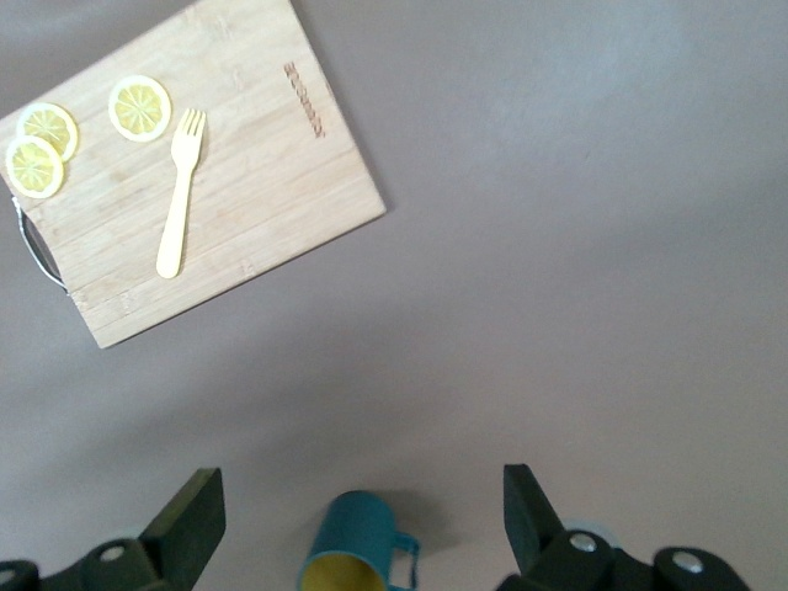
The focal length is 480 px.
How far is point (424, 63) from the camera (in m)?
0.418
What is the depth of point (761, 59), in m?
0.393
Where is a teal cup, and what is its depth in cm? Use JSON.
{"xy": [349, 542], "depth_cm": 41.7}
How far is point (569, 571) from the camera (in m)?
0.094
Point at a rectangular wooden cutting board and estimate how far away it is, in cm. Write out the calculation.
Location: (283, 184)
Endpoints: (127, 46), (242, 281)
Span in pixels = √((242 − 127)² + (281 − 46)²) = 262 px
Real span ≈ 23.2 cm
Distance from the camera = focal length × real span / span in pixels = 480 × 23.2 / 262 = 42.5 cm
